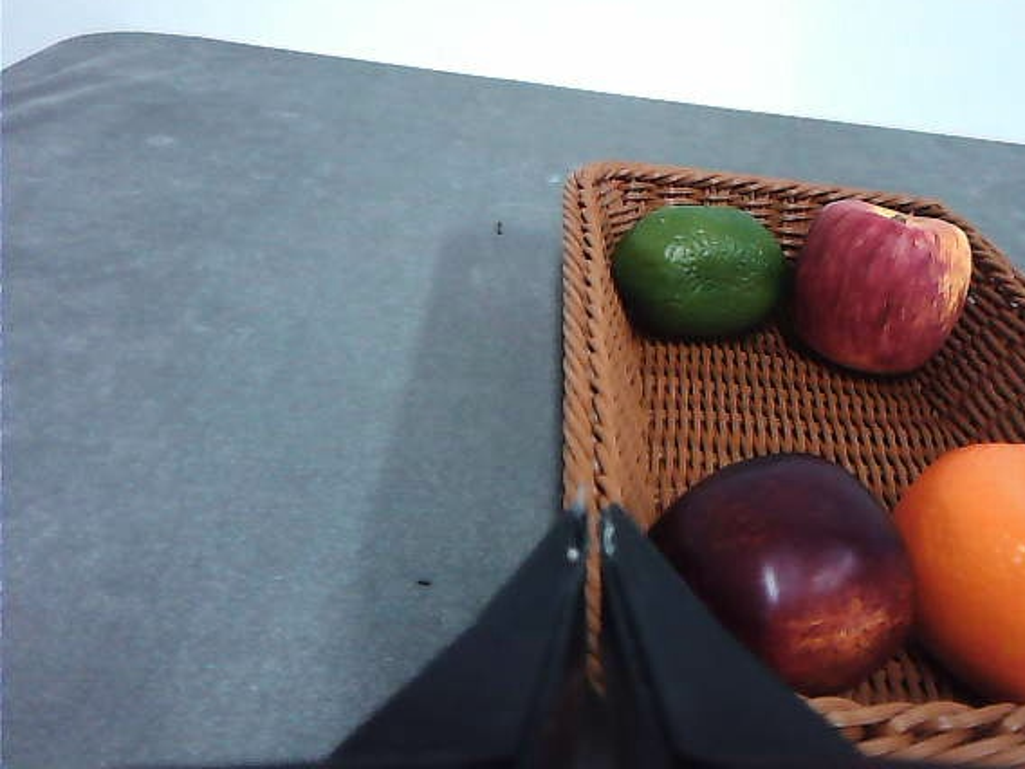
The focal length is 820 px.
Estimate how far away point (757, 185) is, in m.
0.40
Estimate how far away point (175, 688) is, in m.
0.21
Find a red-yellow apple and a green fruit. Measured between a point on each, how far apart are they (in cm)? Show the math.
Red-yellow apple: pixel (885, 273), depth ≈ 32.9 cm
Green fruit: pixel (699, 271), depth ≈ 34.1 cm
Offset across the image ≈ 7.3 cm
Depth offset = 34.1 - 32.9 = 1.2 cm
Distance = √(offset across the image² + depth offset²) = √(7.3² + 1.2²) = 7.4 cm
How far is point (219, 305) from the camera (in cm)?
36.4
